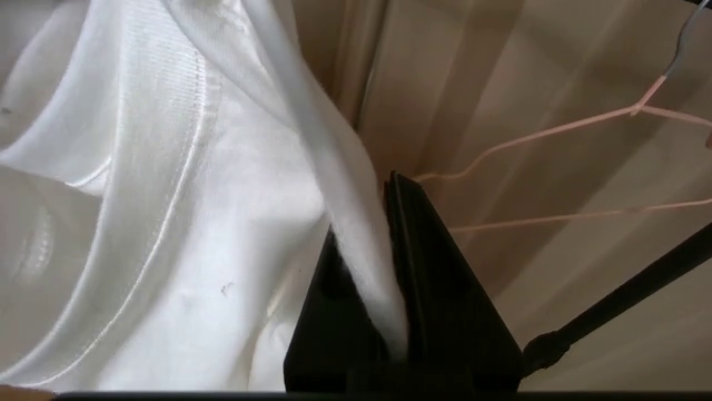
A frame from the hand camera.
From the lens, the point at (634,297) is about 0.317 metres away.
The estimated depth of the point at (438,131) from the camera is 0.617 metres.
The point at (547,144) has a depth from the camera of 0.528 metres.
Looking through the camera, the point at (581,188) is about 0.520 metres away.
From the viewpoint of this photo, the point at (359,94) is 0.631 metres away.
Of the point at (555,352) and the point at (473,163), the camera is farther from the point at (473,163).
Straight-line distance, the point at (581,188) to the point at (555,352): 0.245 metres.
